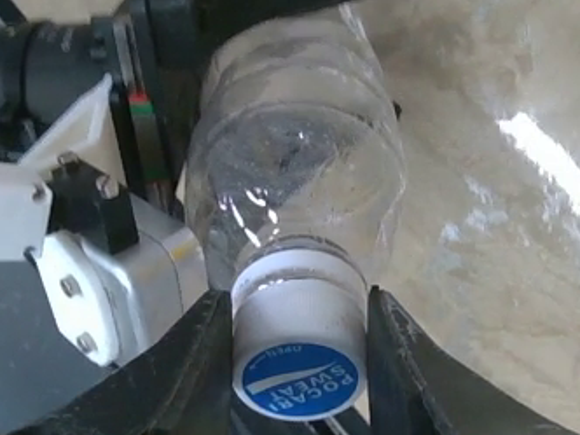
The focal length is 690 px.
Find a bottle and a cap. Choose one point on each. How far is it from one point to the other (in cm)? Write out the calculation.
Bottle: at (296, 184), depth: about 17.0 cm
Cap: at (299, 301), depth: about 13.4 cm
Offset in the image plane: about 2.4 cm
Depth offset = 17.0 - 13.4 = 3.6 cm
Distance = sqrt(offset in the image plane^2 + depth offset^2) = sqrt(2.4^2 + 3.6^2) = 4.3 cm
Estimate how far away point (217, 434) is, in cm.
9.3
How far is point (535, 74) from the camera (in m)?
0.304
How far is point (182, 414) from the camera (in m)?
0.082
